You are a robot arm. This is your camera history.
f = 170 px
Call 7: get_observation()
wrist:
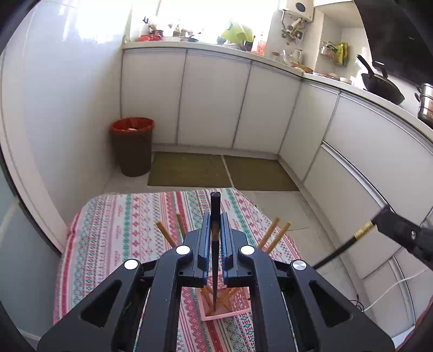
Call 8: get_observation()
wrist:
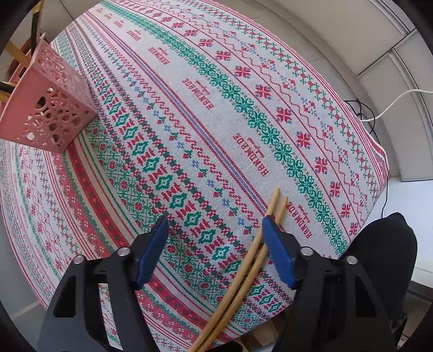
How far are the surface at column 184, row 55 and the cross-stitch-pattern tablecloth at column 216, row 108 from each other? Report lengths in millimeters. 74
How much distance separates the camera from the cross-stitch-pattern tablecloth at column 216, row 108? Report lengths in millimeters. 132
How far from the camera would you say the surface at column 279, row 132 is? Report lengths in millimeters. 133
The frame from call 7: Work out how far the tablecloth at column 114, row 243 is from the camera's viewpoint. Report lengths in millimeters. 317
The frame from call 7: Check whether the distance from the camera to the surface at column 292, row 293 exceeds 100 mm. No
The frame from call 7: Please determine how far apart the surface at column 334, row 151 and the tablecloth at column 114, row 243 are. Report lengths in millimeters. 1012
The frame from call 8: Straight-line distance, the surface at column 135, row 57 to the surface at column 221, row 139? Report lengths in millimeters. 140
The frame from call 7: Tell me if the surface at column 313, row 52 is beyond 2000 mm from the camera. No
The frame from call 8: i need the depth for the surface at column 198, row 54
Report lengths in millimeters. 135
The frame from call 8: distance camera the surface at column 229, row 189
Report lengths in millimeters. 128
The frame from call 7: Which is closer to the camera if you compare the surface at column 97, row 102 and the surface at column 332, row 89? surface at column 97, row 102
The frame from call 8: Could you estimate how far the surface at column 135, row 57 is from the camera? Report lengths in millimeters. 134
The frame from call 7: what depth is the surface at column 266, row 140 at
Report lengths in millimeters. 1210
